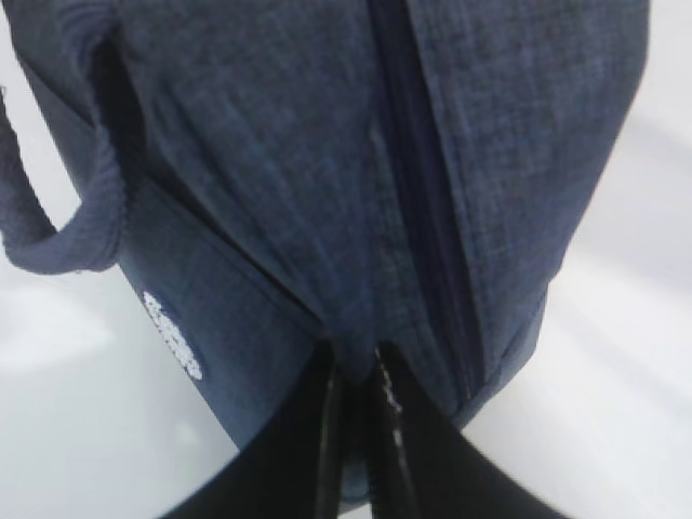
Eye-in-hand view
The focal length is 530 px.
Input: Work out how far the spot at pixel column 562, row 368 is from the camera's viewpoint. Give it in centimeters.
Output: 26.5 centimeters
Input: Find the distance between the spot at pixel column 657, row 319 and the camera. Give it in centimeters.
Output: 28.4 centimeters
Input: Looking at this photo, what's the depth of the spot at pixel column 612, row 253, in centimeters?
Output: 30.7 centimeters
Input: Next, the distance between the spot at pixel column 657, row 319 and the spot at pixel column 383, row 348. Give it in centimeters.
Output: 23.5 centimeters
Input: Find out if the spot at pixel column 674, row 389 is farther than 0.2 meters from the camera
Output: yes
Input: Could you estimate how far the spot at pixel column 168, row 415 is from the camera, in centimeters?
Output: 24.4 centimeters
